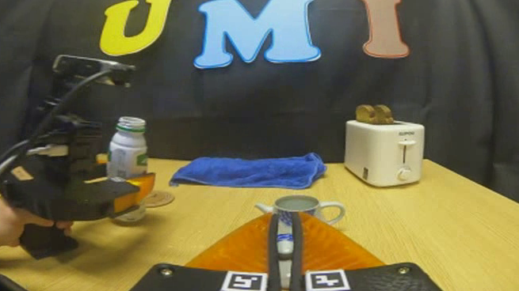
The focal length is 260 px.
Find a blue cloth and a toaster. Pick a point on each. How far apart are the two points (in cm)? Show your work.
Blue cloth: pixel (279, 173), depth ≈ 56.1 cm
Toaster: pixel (384, 147), depth ≈ 45.5 cm
Gap across the image ≈ 20.5 cm
Depth gap = 56.1 − 45.5 = 10.6 cm
Total distance = √(gap across the image² + depth gap²) = √(20.5² + 10.6²) = 23.1 cm
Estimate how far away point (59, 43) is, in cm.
78.7
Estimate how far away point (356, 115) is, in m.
0.679
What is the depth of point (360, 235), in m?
0.299
